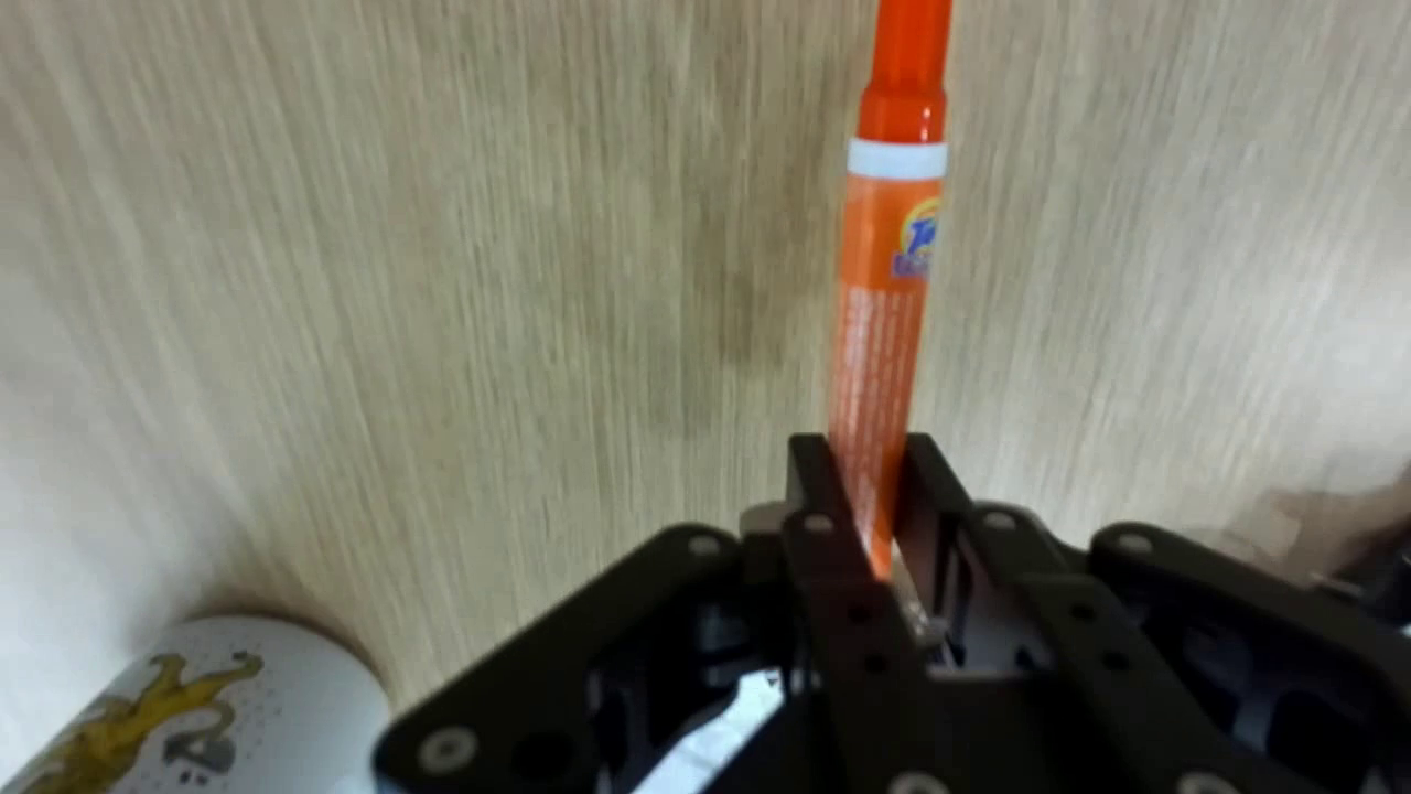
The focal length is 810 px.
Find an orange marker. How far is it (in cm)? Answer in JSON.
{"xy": [898, 145], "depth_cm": 13.3}
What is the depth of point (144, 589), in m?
0.238
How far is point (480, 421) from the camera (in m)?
0.205
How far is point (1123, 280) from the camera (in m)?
0.182
